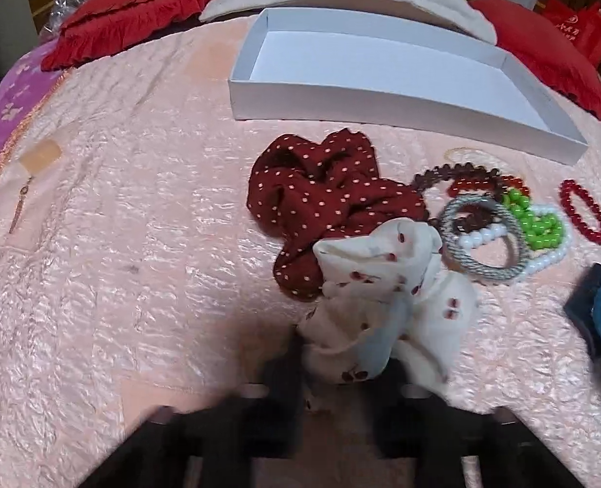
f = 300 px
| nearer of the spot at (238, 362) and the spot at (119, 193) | the spot at (238, 362) |
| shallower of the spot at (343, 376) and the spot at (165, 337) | the spot at (343, 376) |
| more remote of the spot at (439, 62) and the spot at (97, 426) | the spot at (439, 62) |
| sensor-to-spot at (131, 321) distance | 12.8 cm |
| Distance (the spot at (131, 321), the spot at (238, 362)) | 5.8 cm |
